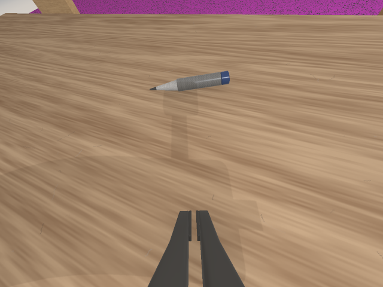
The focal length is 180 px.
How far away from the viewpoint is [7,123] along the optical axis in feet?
0.739

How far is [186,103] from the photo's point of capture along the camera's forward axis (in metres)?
0.194

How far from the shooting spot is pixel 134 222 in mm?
131

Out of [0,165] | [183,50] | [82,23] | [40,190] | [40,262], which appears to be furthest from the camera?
[82,23]

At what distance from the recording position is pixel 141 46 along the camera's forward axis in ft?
0.937

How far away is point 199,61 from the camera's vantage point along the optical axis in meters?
0.235

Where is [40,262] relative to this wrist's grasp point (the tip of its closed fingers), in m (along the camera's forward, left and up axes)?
(0.002, 0.111, -0.036)

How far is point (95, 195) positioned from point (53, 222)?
0.120 feet

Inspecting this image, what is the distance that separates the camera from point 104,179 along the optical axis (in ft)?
0.512

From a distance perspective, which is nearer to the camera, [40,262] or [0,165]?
[40,262]

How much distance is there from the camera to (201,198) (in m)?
0.133

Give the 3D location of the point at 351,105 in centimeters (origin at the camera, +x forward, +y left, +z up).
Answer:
(16.0, -14.6, 3.5)

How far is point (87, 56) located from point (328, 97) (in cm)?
34.7

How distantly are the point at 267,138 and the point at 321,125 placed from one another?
0.157 feet

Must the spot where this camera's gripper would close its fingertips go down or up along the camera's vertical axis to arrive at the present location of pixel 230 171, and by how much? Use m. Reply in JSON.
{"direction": "up", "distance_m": 0.027}

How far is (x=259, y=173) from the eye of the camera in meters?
0.138

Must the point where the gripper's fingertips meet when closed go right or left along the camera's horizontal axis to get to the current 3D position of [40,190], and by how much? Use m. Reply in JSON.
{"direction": "left", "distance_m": 0.140}

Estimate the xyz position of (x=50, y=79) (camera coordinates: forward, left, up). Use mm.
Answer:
(271, 218, 100)

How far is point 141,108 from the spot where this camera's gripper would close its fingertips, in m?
0.132

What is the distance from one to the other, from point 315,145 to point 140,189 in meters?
0.148

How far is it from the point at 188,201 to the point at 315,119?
5.21 inches

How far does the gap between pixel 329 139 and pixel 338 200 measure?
0.051m

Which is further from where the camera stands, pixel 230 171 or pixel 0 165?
pixel 0 165

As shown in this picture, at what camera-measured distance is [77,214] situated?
142 mm

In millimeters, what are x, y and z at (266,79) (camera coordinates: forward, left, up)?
(196, -84, 72)

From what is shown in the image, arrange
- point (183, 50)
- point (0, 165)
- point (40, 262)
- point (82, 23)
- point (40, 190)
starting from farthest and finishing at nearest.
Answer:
point (82, 23) → point (183, 50) → point (0, 165) → point (40, 190) → point (40, 262)
